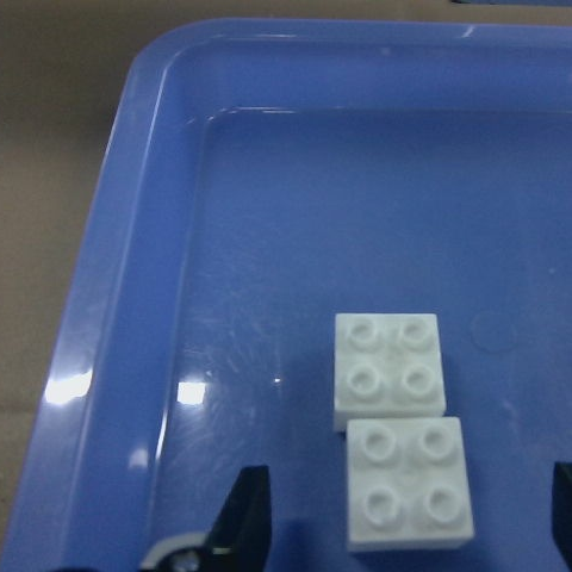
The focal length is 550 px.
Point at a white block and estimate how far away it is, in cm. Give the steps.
Pixel: (406, 465)
Endpoints: (407, 418), (411, 548)
Span in the image = sqrt((411 - 407)^2 + (548 - 418)^2) = 130 px
Physical span ≈ 3.4 cm
Depth = focal length * physical span / span in the image = 550 * 3.4 / 130 = 14.4 cm
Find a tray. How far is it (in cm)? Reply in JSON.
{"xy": [534, 185], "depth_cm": 23.3}
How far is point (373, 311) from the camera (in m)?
0.20
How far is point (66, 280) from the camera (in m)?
0.20
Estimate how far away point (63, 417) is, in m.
0.14
